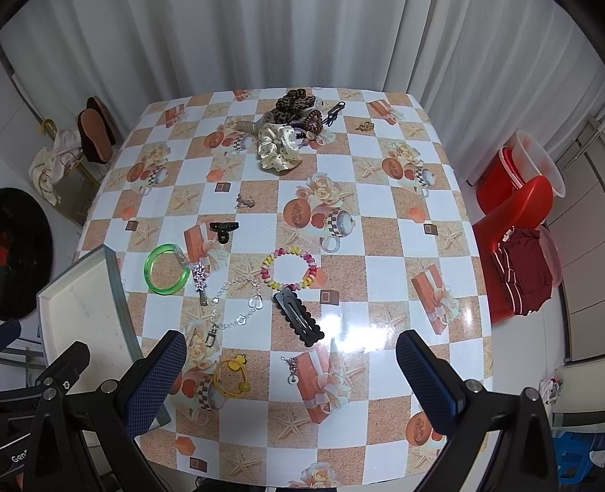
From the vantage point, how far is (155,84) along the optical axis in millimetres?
613

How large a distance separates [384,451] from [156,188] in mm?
556

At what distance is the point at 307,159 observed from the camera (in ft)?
1.389

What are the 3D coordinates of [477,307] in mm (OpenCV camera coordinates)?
(274, 89, 308)

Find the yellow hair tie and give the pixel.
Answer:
(230, 376)

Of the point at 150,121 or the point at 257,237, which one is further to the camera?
the point at 150,121

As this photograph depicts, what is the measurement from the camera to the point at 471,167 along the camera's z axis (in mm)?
971

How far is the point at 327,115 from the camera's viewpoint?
1.587 ft

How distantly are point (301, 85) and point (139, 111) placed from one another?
1.971ft

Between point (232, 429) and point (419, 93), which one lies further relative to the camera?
point (419, 93)

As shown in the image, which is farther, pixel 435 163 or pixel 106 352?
pixel 435 163

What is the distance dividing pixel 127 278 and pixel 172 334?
0.311 m

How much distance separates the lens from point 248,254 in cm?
34.4

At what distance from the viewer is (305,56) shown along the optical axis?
57.6cm

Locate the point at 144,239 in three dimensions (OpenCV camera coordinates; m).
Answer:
(-0.258, -0.014, 0.350)

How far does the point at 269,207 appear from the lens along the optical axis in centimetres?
37.7

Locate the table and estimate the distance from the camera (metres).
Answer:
(378, 269), 0.339 metres

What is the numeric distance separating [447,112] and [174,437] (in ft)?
3.803

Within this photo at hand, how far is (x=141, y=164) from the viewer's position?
16.46 inches
